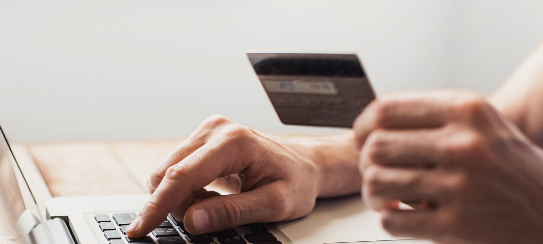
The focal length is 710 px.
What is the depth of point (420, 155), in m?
0.39
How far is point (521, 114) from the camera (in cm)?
61.0
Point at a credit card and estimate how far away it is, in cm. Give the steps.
Location: (313, 86)
Edge pixels: (254, 71), (373, 99)
Span in the image = √((373 − 254)² + (99 − 71)²) = 122 px
True span ≈ 8.0 cm
Depth = focal length × true span / span in the image = 710 × 8.0 / 122 = 46.6 cm
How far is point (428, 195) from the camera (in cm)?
39.3
